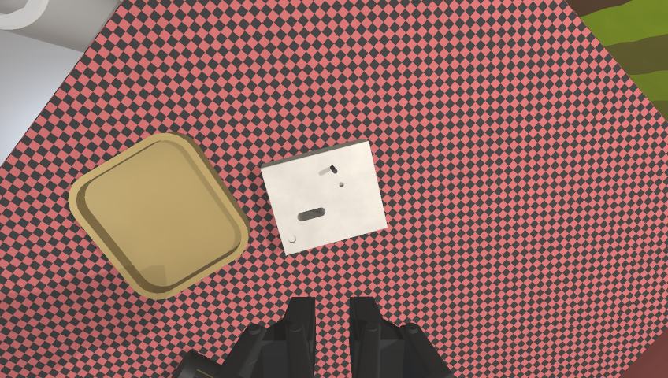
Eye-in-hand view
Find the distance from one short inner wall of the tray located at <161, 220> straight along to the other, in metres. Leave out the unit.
0.148
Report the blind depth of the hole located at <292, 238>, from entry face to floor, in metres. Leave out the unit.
0.003
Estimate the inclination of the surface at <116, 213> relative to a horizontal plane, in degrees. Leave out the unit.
0
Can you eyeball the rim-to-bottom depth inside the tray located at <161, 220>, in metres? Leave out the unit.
0.017
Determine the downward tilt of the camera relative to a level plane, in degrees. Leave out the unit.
76
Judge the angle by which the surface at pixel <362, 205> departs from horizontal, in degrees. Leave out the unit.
0
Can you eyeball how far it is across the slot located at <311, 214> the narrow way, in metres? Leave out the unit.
0.010
